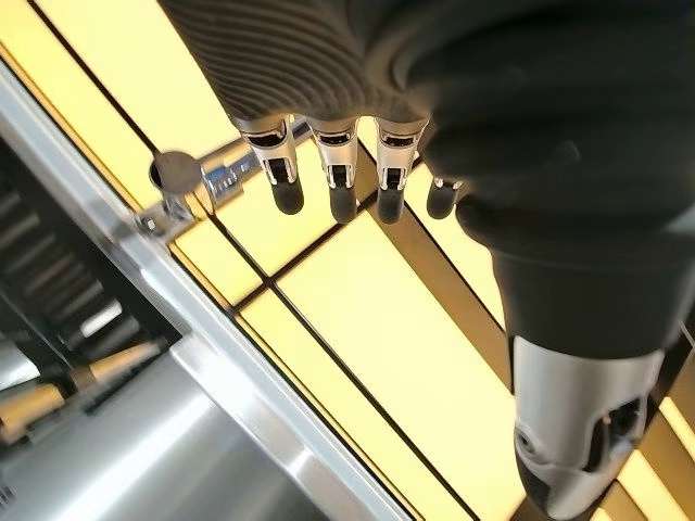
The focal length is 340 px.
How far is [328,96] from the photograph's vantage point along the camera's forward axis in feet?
0.250

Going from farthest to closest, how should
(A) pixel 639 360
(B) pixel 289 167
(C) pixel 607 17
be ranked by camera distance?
(B) pixel 289 167, (A) pixel 639 360, (C) pixel 607 17

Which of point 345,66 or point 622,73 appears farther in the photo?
point 345,66

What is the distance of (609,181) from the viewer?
51mm

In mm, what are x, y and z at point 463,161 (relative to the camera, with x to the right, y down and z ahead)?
(19, -21, 60)

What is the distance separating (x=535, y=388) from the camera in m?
0.074

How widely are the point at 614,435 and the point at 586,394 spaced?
0.042 feet

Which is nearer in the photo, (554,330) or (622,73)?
(622,73)

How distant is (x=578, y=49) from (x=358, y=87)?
0.041m

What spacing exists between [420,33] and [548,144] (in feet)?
0.083

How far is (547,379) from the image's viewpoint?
0.233 feet

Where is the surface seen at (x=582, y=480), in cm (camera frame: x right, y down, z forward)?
(5.1, 4.5, 7.6)

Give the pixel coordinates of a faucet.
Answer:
[212,185]

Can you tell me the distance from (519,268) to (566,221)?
0.012 meters

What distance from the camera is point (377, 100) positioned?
0.075m

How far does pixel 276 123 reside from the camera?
0.105 meters

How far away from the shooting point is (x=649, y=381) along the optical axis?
6.6 centimetres

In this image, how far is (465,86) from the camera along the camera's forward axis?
53mm
